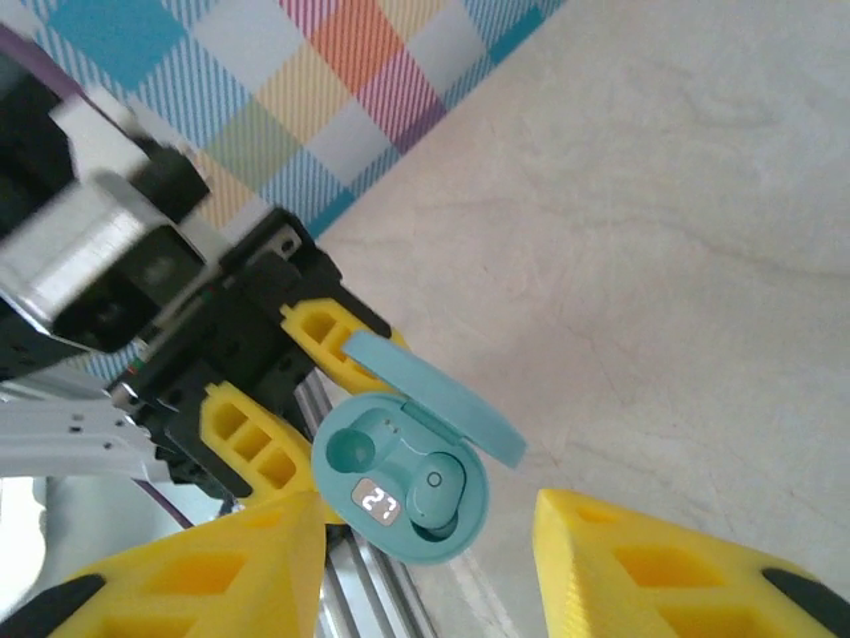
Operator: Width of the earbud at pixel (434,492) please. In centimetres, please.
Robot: 1.5 centimetres
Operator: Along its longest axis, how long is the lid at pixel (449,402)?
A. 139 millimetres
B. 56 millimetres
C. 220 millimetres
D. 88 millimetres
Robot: B
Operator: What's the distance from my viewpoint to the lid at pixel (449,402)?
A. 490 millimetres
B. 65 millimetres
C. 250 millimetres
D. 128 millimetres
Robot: D
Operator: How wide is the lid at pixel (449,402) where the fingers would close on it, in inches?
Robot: 0.4 inches
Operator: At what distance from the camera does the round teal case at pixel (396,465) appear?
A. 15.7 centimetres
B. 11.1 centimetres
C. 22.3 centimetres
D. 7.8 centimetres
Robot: A
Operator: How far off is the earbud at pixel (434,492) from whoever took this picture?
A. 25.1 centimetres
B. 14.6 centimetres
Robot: B
